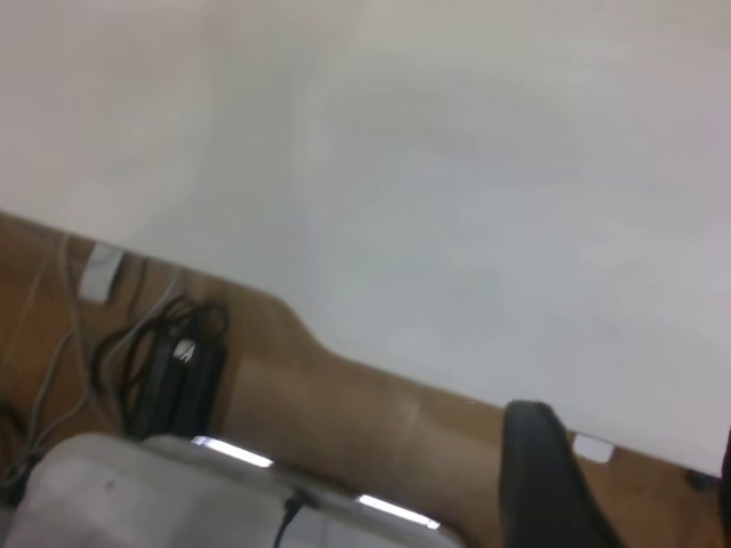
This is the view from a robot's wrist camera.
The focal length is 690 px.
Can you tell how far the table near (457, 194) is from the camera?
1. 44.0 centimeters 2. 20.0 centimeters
1.
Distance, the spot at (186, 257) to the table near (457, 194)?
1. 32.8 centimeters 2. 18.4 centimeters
2.
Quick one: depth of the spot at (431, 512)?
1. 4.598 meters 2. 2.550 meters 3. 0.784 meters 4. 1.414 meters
4.
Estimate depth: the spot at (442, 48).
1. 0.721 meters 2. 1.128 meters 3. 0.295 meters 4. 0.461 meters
4.
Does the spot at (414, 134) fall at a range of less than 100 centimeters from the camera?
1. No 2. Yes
2.
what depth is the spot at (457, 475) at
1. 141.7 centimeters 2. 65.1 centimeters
1.
